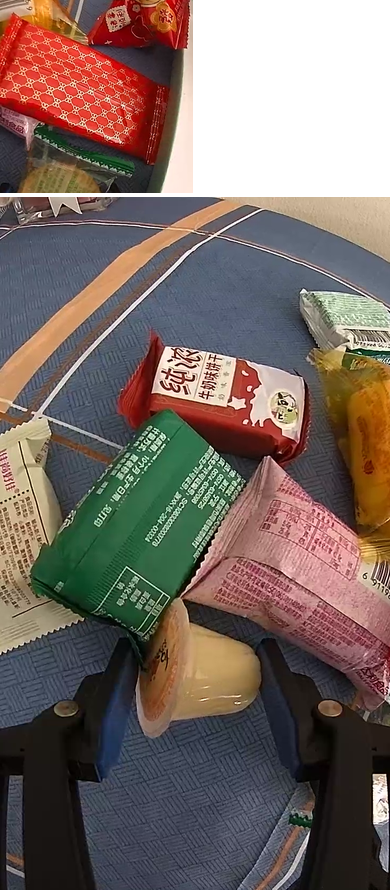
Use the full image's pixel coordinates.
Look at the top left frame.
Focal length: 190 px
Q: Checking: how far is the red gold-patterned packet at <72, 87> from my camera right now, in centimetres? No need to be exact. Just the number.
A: 11
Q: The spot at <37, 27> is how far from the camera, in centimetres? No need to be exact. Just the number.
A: 11
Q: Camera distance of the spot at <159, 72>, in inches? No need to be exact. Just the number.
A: 6
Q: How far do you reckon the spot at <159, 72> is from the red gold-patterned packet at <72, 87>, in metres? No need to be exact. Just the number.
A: 0.08
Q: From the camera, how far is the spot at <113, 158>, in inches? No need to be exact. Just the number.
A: 4
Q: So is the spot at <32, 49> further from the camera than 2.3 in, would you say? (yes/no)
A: yes
